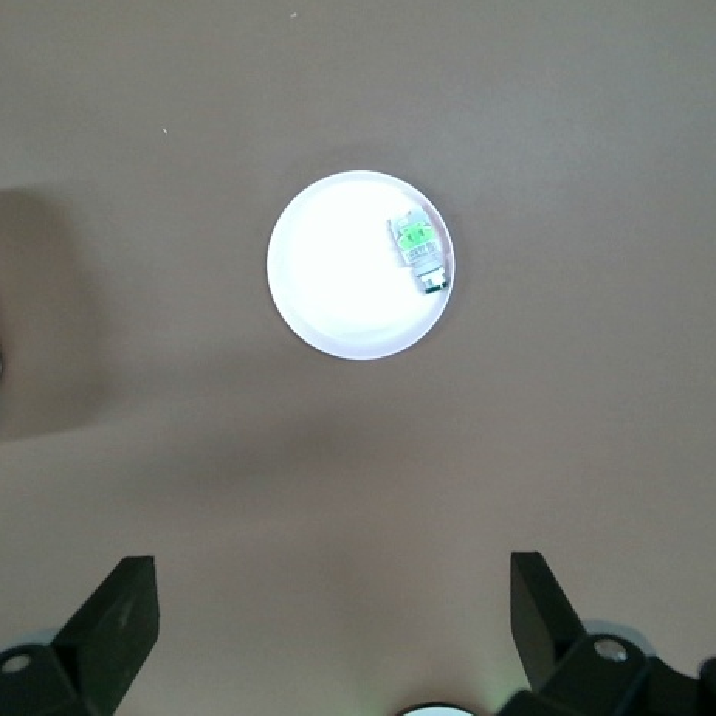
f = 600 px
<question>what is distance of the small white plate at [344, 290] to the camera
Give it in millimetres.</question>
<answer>Approximately 606 mm</answer>
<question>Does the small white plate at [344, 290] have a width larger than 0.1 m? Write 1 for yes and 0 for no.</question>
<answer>1</answer>
